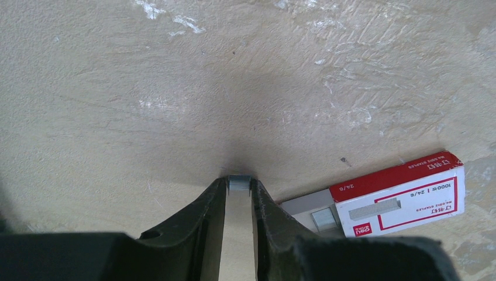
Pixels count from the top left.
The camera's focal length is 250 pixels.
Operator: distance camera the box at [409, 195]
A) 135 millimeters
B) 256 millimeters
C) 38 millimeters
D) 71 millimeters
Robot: A
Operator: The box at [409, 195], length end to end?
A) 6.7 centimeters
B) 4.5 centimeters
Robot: A
